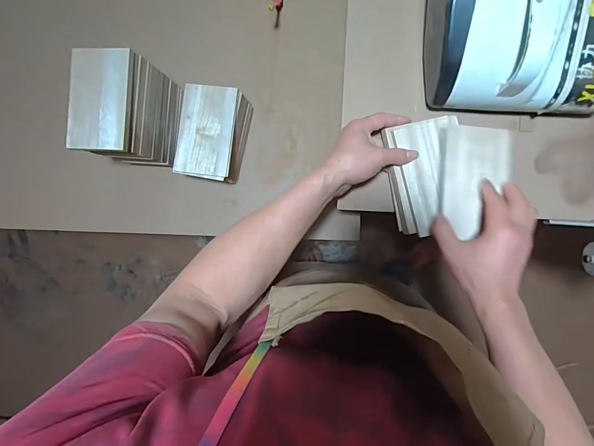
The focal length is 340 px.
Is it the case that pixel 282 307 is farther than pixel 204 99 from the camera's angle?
No

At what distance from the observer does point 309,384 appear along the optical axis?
0.231 m

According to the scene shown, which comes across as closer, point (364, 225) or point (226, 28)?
point (226, 28)

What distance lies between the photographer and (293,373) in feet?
0.782

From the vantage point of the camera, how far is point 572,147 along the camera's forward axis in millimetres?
499

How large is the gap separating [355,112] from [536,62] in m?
0.244

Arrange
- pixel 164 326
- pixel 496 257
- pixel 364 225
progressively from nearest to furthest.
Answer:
pixel 164 326 < pixel 496 257 < pixel 364 225

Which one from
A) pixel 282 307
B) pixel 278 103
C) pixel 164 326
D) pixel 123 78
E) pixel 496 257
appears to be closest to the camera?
pixel 164 326

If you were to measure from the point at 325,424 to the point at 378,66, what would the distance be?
0.531m

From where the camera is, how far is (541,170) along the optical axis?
516 millimetres

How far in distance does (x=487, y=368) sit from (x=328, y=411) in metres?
0.187

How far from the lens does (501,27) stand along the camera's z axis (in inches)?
16.32

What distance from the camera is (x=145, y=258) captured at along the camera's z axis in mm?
1559

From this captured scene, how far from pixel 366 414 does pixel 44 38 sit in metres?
1.800

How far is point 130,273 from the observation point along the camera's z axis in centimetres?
154.1

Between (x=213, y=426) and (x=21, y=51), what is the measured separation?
175.3 centimetres

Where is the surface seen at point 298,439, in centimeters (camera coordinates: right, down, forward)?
(0.1, 11.8, 18.4)

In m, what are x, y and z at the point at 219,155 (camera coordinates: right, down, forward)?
(-0.138, -0.120, 0.605)

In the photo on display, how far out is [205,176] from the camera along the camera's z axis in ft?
2.012

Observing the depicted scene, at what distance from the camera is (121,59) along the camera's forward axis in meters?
0.525

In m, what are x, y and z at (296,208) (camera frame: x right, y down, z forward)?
(0.000, -0.018, 0.426)

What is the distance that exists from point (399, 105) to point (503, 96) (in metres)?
0.147

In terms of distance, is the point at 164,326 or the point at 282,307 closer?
the point at 164,326
